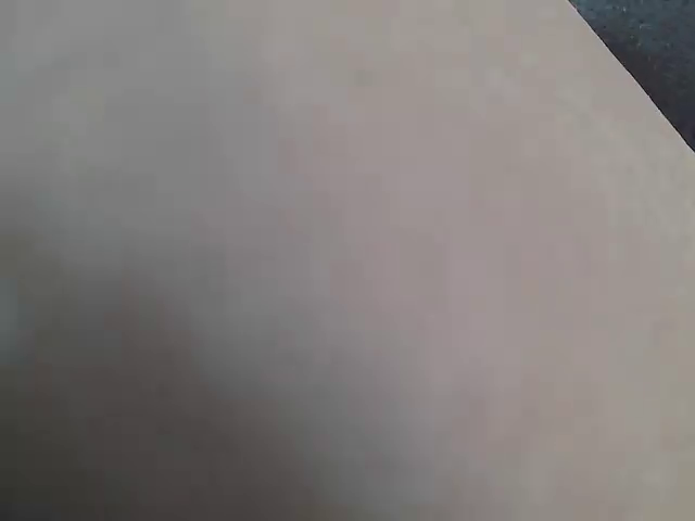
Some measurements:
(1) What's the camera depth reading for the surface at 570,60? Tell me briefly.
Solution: 0.088 metres.
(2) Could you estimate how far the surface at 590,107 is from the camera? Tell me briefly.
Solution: Maybe 0.087 metres.
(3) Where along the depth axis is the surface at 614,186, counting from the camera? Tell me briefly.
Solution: Somewhere near 0.084 metres.
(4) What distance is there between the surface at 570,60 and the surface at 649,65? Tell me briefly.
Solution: Somewhere around 0.092 metres.
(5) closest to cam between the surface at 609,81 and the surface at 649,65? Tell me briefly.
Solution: Pretty sure it's the surface at 609,81.
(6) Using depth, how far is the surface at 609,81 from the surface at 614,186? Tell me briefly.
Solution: Roughly 0.021 metres.
